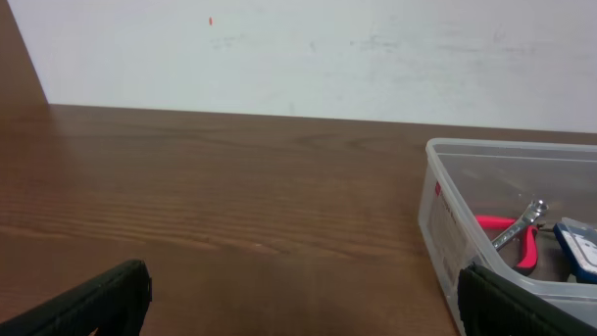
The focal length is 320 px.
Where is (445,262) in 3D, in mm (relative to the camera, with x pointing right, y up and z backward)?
(129, -83, -275)

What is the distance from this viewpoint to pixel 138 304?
9.1cm

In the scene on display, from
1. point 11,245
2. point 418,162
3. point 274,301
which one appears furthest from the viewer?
point 418,162

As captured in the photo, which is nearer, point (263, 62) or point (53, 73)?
point (263, 62)

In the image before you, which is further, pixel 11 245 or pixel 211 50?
pixel 211 50

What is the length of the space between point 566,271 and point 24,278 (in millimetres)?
508

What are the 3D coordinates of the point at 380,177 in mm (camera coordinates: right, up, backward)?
(115, -14, -442)

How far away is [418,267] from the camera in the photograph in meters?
0.308

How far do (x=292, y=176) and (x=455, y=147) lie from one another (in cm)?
20.9

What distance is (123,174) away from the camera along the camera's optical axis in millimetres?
435

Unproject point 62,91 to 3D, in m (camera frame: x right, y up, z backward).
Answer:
(-0.462, 0.150, -0.626)

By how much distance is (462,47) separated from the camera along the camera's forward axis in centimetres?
51.8

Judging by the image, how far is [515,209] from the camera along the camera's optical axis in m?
0.364

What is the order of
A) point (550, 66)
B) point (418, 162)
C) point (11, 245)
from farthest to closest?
point (550, 66) → point (418, 162) → point (11, 245)

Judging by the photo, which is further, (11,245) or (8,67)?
(8,67)

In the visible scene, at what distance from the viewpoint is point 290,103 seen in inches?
23.53

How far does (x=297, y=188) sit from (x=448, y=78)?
34.6cm

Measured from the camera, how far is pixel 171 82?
0.598 m

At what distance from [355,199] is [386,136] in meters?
0.195

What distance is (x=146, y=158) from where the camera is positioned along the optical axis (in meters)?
0.471

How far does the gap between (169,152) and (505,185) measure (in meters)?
0.453

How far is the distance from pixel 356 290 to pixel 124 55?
56.5 cm

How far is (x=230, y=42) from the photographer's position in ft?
1.805
